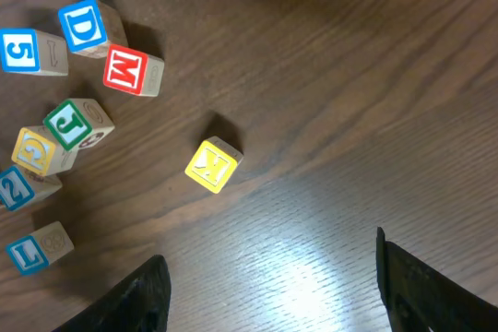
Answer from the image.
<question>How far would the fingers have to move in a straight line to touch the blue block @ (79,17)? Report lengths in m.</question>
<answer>~0.224 m</answer>
